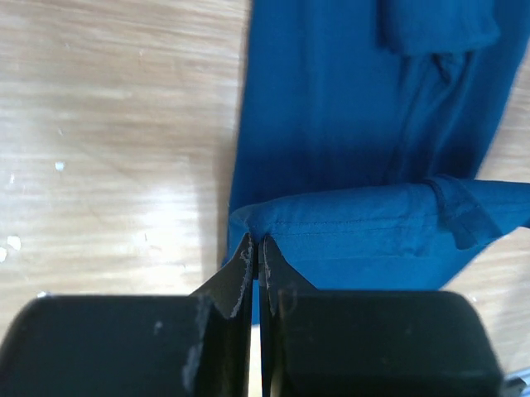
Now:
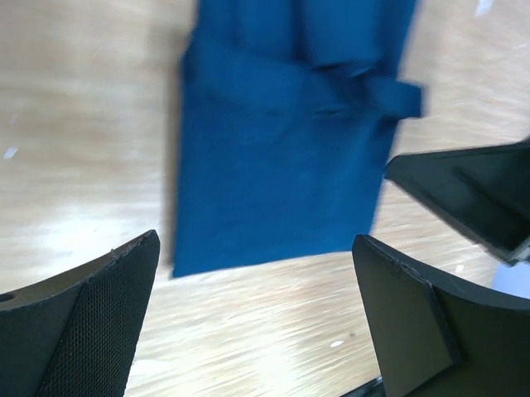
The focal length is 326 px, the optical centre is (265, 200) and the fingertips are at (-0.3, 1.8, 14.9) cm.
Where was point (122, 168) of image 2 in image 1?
[172, 176]
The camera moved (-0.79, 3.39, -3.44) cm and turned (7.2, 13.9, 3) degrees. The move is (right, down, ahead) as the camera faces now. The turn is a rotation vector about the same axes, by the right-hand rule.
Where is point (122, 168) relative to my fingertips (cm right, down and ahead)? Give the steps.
Match in image 1: (172, 176)
Lens distortion: small
Without the rotation = (172, 176) rotated by (-7.2, -13.9, -3) degrees = (78, 225)
Disparity in y = 225 - 168 = 57 px
Pixels from centre = 225 - 200 = 25 px
Depth = (focal length * move down - pixels from centre * move ahead) / disparity = (326 * 3.39 - 25 * (-3.44)) / 57 = (1105.14 - (-86)) / 57 = 1191.14 / 57 = 20.9 cm
Right of the camera = (x - centre x) * depth / focal length = (122 - 265) * 20.9 / 326 = -9.2 cm
Down from the camera = (y - centre y) * depth / focal length = (168 - 200) * 20.9 / 326 = -2.1 cm
From the fingertips = (right, down, depth) - fingertips = (-9.2, -2.1, 20.9) - (-0.3, 1.8, 14.9) = (-8.9, -3.9, 6.0) cm
Between the fingers? no
